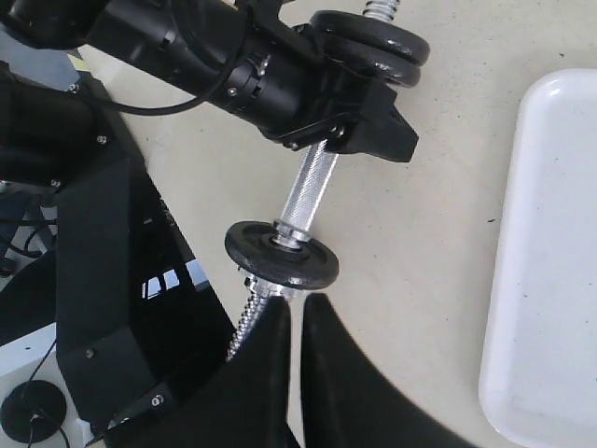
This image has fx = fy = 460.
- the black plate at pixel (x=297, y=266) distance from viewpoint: 30.5cm
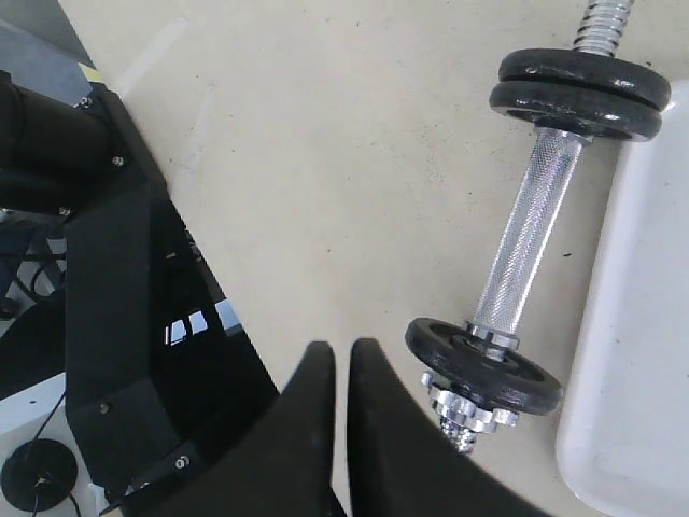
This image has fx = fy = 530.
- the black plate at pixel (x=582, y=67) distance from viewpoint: 24.3cm
